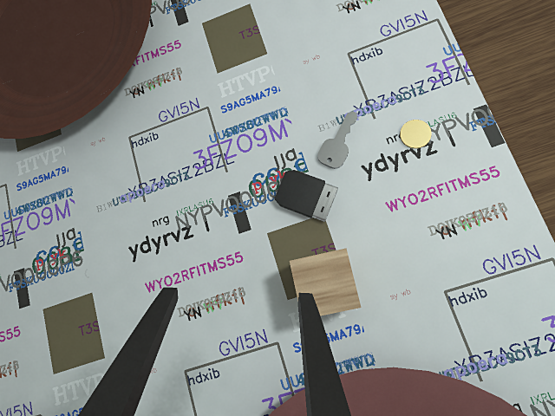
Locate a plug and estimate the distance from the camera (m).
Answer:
(305, 195), 0.273 m

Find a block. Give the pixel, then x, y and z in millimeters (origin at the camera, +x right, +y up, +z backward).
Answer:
(327, 281), at (32, -47, -230)

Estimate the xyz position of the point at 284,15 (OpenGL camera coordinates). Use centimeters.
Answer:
(0.6, 16.7, -31.1)

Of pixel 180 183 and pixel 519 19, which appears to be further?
pixel 519 19

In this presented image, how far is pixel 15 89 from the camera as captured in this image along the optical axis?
33.9cm

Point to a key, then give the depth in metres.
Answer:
(337, 144), 0.280 metres

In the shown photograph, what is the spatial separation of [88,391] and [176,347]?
80 millimetres

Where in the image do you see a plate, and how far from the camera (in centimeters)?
[63,59], 33.6 centimeters

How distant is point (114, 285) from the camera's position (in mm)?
294

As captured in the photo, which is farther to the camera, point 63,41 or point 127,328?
point 63,41

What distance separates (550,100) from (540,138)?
0.334 ft

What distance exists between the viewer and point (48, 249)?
0.31 m

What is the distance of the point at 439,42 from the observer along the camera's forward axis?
28.4cm

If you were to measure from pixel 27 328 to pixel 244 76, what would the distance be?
0.919 ft

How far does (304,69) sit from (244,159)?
9.0 cm

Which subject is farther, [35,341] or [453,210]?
[35,341]

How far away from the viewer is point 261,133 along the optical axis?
11.63 inches

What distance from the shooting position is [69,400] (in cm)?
28.3

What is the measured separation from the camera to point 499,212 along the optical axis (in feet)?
0.84

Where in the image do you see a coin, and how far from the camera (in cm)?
[415,133], 27.3 cm

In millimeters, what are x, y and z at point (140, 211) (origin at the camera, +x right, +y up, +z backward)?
(-115, -3, -301)

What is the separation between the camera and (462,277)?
0.25 m
